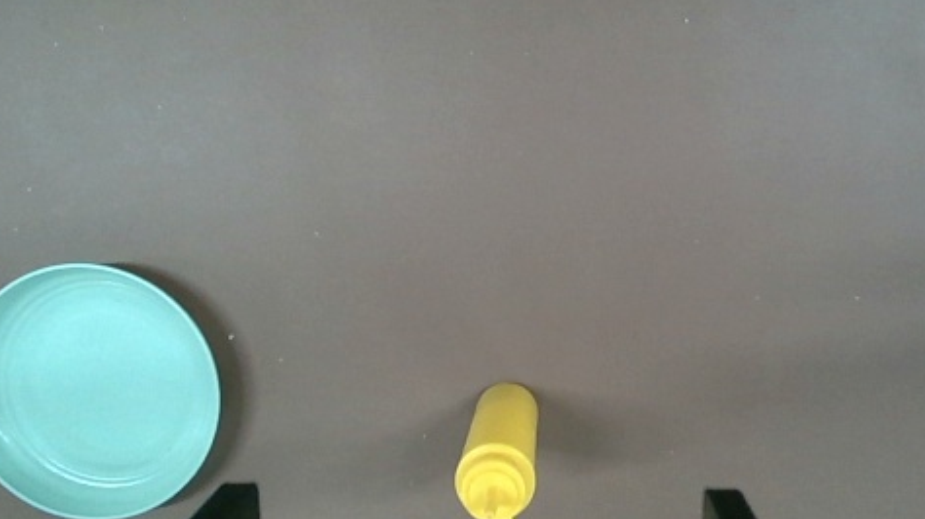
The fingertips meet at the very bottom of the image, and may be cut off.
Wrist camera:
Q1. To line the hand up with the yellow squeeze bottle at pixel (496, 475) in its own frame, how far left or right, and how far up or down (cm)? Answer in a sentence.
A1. The alignment correction needed for the yellow squeeze bottle at pixel (496, 475) in the gripper frame is 1.0 cm left and 11.3 cm down.

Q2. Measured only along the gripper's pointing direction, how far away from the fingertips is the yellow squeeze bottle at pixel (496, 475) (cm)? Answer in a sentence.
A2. The approach depth from the fingertips to the yellow squeeze bottle at pixel (496, 475) is about 26.2 cm.

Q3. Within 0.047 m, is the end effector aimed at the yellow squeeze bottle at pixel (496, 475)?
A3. no

